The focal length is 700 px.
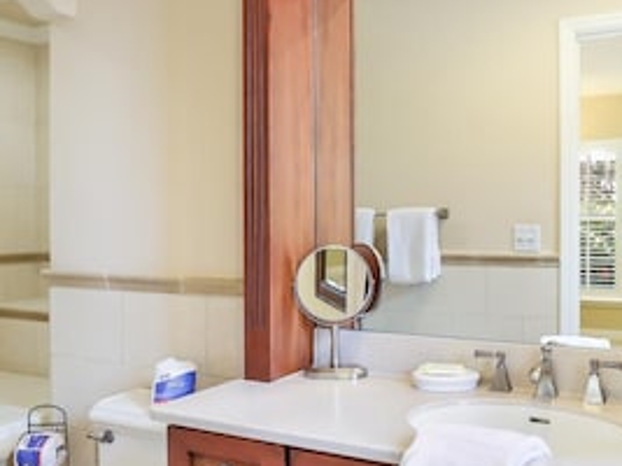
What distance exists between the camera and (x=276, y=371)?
6.00 ft

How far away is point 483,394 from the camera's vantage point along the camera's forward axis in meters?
1.62

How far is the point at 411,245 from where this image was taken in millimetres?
1879

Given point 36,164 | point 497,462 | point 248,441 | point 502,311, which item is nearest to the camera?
point 497,462

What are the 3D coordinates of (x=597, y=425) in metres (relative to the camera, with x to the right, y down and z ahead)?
(0.58, 0.39, 1.43)

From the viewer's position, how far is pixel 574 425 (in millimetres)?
1464

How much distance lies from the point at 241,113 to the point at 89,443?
125cm

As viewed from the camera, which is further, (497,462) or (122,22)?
(122,22)

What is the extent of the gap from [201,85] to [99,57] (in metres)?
0.45

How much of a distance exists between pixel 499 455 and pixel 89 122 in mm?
1715

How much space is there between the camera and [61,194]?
7.88 ft

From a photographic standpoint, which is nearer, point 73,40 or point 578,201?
point 578,201

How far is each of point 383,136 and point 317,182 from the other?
221mm

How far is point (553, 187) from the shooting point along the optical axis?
171 cm

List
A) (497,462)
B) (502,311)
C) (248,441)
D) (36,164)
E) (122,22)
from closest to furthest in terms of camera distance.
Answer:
(497,462) < (248,441) < (502,311) < (122,22) < (36,164)

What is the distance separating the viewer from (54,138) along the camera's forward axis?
94.4 inches

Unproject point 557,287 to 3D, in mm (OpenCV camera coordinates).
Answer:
(598, 130, 1690)

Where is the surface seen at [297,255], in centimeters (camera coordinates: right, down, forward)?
(-3, 6, 189)

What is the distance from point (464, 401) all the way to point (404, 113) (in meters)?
0.77

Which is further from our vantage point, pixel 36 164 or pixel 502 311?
pixel 36 164

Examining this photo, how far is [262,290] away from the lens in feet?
5.98

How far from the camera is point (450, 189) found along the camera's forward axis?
184 centimetres

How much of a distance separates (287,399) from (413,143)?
75 cm
